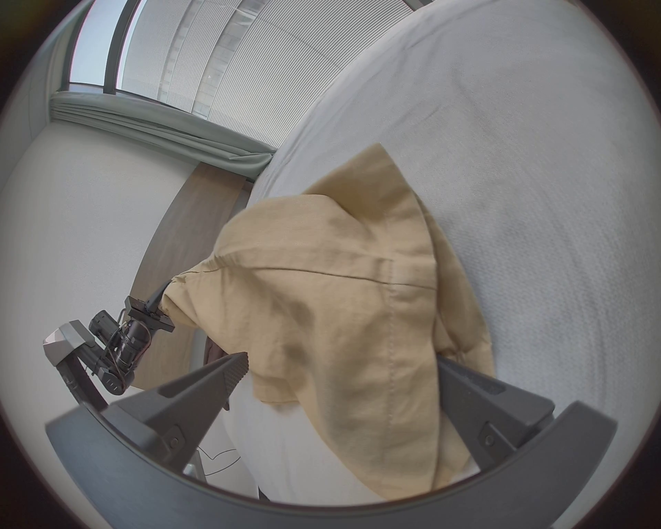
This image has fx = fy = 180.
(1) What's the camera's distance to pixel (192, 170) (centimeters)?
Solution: Looks like 102.7 centimeters.
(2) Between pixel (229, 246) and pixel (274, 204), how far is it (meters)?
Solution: Best guess: 0.040 meters.
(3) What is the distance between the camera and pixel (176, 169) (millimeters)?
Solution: Pixel (176, 169) sits about 951 millimeters away.
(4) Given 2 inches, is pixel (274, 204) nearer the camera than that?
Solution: No
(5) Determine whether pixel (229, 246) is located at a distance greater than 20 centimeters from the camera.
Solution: No
